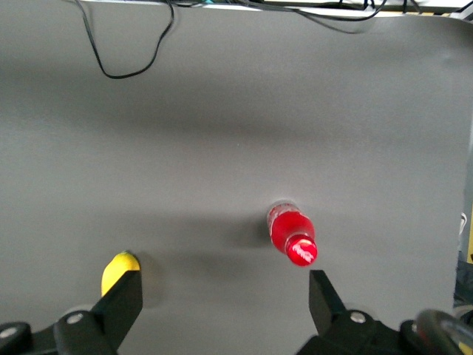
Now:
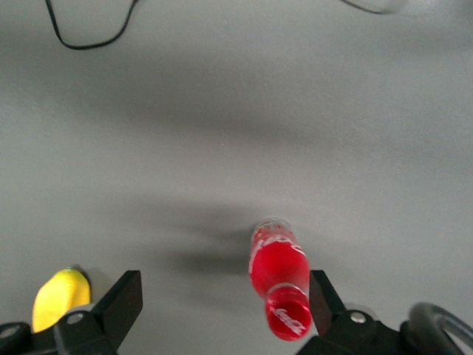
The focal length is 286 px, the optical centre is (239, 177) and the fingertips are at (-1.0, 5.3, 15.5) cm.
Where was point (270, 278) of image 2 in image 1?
[286, 232]
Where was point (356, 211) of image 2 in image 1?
[348, 190]
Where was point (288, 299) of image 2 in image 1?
[300, 240]
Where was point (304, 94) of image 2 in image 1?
[299, 100]
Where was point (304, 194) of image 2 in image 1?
[305, 179]
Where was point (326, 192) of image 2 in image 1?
[323, 176]
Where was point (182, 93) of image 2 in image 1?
[203, 107]
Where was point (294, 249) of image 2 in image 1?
[301, 215]
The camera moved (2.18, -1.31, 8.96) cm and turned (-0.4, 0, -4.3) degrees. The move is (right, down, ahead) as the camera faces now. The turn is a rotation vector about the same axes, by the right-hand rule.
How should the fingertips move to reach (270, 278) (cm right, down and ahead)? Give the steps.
Same point in image 1: (286, 232)
Lens distortion: small
Without the rotation = (286, 232) rotated by (0.4, 0, 4.3) degrees = (282, 233)
Parallax in y = 233 - 278 = -45 px
Pixels from centre = 233 - 177 = 56 px
Depth = (focal length * move down - pixels from centre * move ahead) / parallax = (286 * (-1.31) - 56 * 8.96) / (-45) = (-374.66 - 501.76) / (-45) = -876.42 / (-45) = 19.5 cm
Right of the camera = (x - centre x) * depth / focal length = (270 - 239) * 19.5 / 286 = 2.1 cm
Down from the camera = (y - centre y) * depth / focal length = (278 - 177) * 19.5 / 286 = 6.9 cm
From the fingertips = (right, down, depth) - fingertips = (2.1, 6.9, 19.5) - (-1.0, 5.3, 15.5) = (3.1, 1.6, 4.0) cm
If I closed now, would that point be between the fingertips? no
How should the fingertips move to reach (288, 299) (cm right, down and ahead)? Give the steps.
Same point in image 1: (300, 240)
Lens distortion: small
Without the rotation = (300, 240) rotated by (0.4, 0, 4.3) degrees = (295, 242)
Parallax in y = 242 - 299 = -57 px
Pixels from centre = 242 - 177 = 65 px
Depth = (focal length * move down - pixels from centre * move ahead) / parallax = (286 * (-1.31) - 65 * 8.96) / (-57) = (-374.66 - 582.4) / (-57) = -957.06 / (-57) = 16.8 cm
Right of the camera = (x - centre x) * depth / focal length = (288 - 239) * 16.8 / 286 = 2.9 cm
Down from the camera = (y - centre y) * depth / focal length = (299 - 177) * 16.8 / 286 = 7.2 cm
From the fingertips = (right, down, depth) - fingertips = (2.9, 7.2, 16.8) - (-1.0, 5.3, 15.5) = (3.9, 1.9, 1.3) cm
If I closed now, would that point be between the fingertips? no
